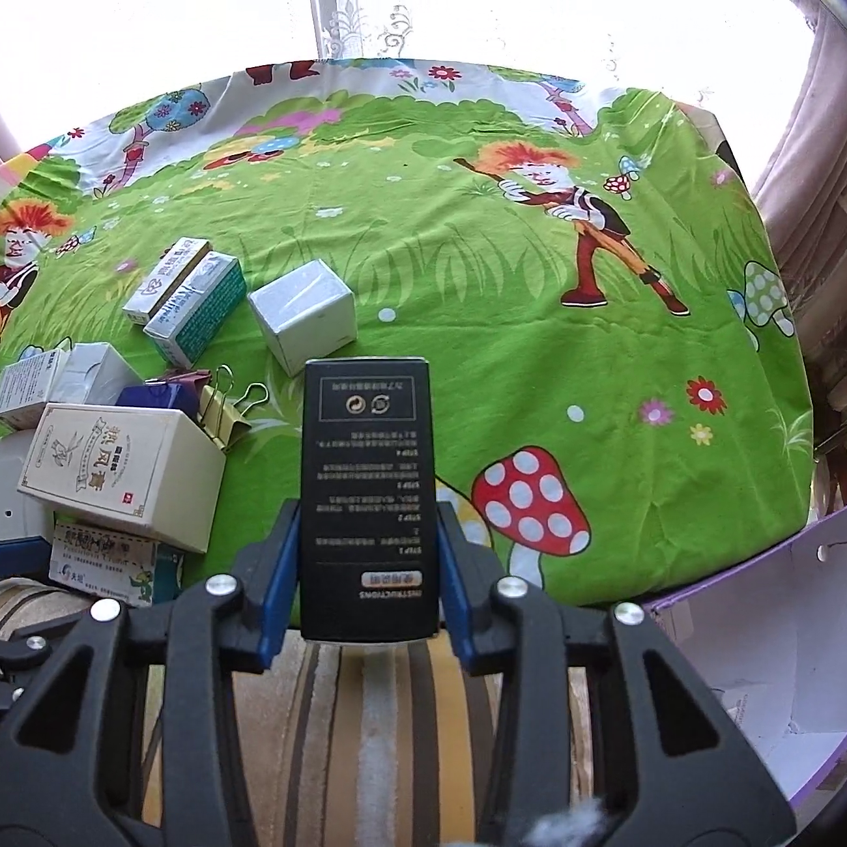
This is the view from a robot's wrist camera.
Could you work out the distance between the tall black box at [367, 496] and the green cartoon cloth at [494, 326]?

~15.7 cm

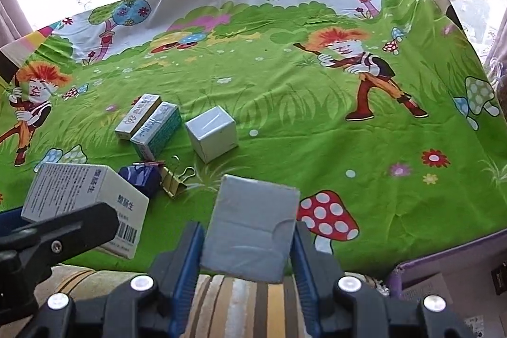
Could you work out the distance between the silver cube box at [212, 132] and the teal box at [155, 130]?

~7.5 cm

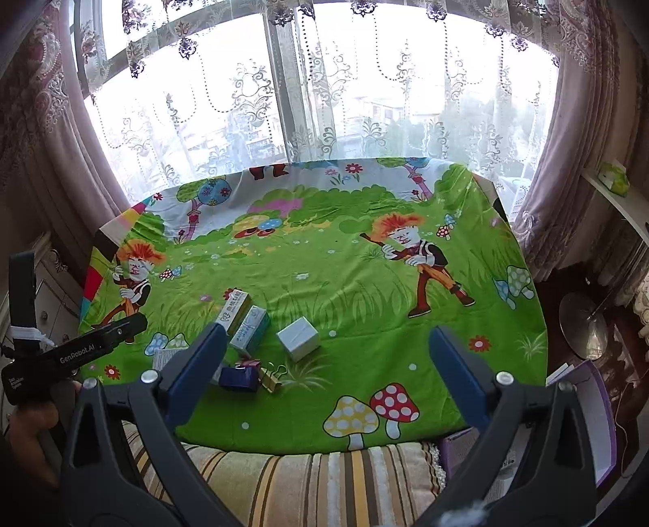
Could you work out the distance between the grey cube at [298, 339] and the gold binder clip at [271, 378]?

~6.4 cm

